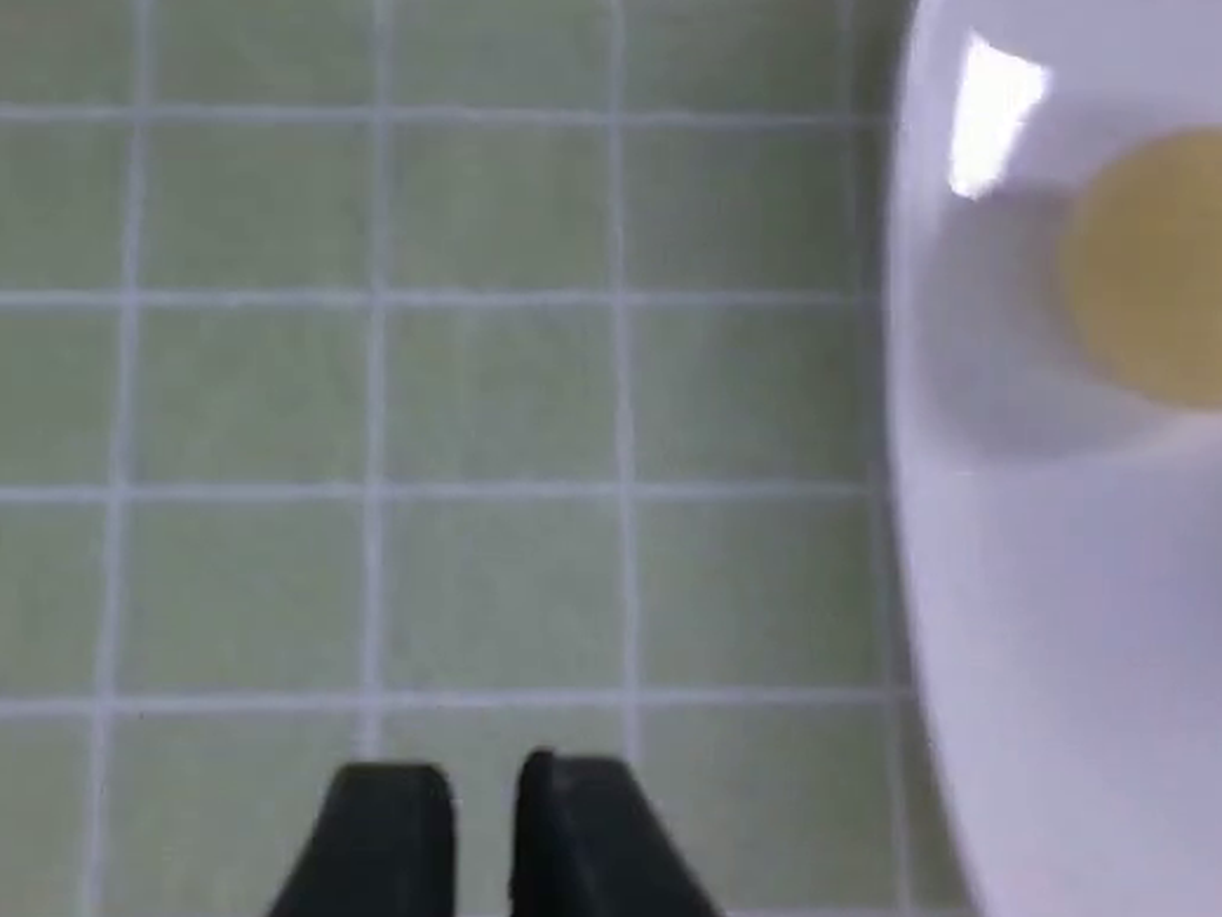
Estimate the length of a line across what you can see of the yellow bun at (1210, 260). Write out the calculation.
True size ~ 5.5 cm
Opposite edges: (1210, 125), (1210, 410)
Size in pixels = 410 - 125 = 285 px
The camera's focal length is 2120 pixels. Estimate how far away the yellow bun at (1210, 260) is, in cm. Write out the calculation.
Distance = focal length * true size / size in pixels = 2120 * 5.5 / 285 = 40.9 cm
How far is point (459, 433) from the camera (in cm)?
40.4
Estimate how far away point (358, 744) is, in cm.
38.2
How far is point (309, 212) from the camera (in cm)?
41.8
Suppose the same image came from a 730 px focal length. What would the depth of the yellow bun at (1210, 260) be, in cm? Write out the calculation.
Distance = focal length * true size / size in pixels = 730 * 5.5 / 285 = 14.1 cm
